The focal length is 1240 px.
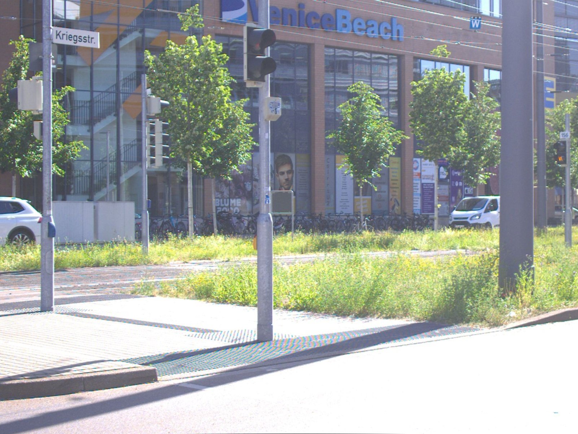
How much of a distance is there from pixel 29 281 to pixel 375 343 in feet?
35.7

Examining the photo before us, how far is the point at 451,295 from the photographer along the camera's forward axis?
50.1ft

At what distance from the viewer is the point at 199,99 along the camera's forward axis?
35.9m

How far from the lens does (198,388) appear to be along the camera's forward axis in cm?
978

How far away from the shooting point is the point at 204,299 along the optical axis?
17.6 m

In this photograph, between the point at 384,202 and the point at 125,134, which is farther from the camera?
the point at 384,202

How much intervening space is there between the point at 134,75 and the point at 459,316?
46488mm

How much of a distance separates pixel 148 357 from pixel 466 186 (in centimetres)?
6852

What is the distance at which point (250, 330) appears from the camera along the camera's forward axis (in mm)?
13375

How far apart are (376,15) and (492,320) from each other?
59.1 metres

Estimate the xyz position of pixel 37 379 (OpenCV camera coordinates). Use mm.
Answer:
(-1901, 1222, 9362)

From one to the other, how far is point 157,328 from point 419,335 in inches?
112

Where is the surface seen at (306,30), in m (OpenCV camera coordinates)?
(0.97, -10.20, 68.18)

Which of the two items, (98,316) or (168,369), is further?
(98,316)

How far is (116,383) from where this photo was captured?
31.4ft

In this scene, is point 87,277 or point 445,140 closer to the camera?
point 87,277

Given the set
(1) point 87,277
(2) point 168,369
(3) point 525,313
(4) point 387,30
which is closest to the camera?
(2) point 168,369

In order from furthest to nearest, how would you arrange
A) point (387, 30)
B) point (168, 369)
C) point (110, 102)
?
point (387, 30) → point (110, 102) → point (168, 369)

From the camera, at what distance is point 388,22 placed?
72621mm

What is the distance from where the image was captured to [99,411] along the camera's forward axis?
878 cm

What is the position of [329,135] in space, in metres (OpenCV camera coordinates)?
(2.27, -4.52, 69.37)

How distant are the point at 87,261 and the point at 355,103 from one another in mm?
32566

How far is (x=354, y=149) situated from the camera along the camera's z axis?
5818 centimetres
